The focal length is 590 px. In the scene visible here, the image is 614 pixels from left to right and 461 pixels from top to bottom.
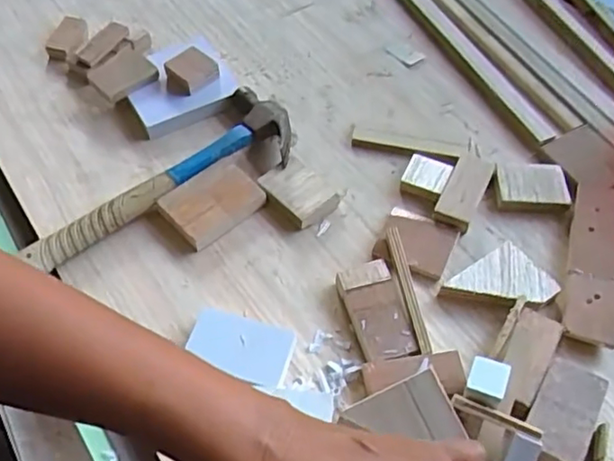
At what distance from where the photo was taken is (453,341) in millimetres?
494

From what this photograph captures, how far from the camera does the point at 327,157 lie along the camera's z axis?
0.601 meters

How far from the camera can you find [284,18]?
2.400ft

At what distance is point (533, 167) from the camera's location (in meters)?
0.571

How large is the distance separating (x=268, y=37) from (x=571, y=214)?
1.287 feet

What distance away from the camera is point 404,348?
465 millimetres

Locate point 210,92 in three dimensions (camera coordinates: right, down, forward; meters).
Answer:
(-0.101, -0.145, 0.623)

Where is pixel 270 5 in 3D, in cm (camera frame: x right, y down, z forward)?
(-4.6, -28.0, 74.2)

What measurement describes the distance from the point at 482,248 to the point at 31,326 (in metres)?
0.400

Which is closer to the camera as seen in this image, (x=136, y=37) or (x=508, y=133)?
(x=508, y=133)

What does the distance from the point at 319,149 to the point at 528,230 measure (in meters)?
0.217

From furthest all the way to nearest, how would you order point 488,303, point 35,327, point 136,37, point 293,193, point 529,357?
point 136,37, point 293,193, point 488,303, point 529,357, point 35,327

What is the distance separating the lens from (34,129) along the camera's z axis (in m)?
0.628

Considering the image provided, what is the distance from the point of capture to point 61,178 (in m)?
0.577

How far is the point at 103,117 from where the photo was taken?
0.639 meters

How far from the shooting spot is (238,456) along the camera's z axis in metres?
0.239

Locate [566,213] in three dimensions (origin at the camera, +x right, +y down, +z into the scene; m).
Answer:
(0.240, -0.015, 0.548)

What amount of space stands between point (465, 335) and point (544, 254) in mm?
113

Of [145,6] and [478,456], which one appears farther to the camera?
[145,6]

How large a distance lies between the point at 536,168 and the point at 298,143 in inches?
9.23

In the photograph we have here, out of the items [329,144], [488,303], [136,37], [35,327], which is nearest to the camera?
[35,327]

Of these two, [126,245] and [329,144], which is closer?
[126,245]

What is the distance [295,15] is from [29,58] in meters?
0.317
